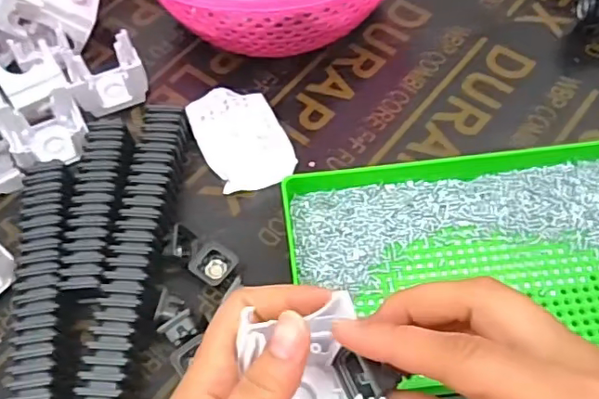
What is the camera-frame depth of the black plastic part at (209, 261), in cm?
37.2
